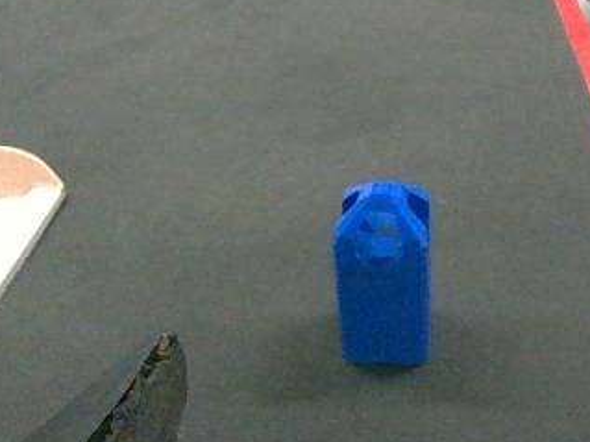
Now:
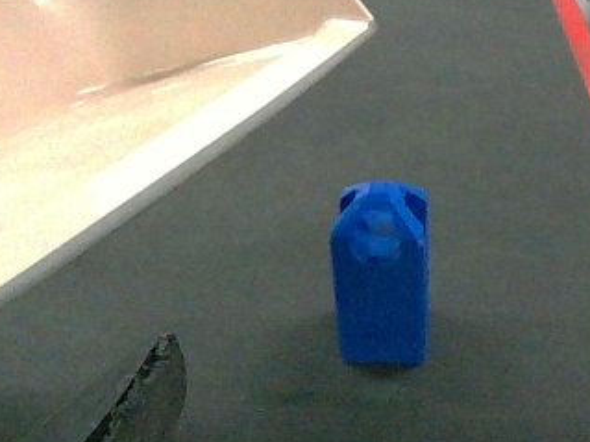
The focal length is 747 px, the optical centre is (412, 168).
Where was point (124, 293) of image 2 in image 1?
[127, 293]
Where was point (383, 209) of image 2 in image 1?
[386, 210]
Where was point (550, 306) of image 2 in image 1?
[552, 307]
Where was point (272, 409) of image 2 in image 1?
[275, 410]
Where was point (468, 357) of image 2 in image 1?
[470, 358]
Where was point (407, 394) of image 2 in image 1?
[410, 395]
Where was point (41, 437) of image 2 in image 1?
on the gripper
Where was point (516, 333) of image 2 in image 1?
[518, 334]
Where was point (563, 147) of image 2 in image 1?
[564, 148]
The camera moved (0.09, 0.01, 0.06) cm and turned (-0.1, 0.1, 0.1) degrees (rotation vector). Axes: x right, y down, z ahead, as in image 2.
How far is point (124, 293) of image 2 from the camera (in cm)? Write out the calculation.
In image 1: (127, 293)
Lens distortion: small
With the camera's turn undone = (127, 293) rotated by (0.1, -0.1, -0.1) degrees = (126, 292)
Disparity in x = 126 - 124 = 2 px, too small to triangulate
Estimated depth ≈ 45.3 cm
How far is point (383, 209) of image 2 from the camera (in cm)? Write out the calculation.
In image 1: (386, 210)
Lens distortion: small
With the camera's turn undone = (386, 210) rotated by (0.1, -0.1, -0.1) degrees = (385, 209)
Disparity in x = 385 - 383 = 2 px, too small to triangulate
Estimated depth ≈ 35.7 cm
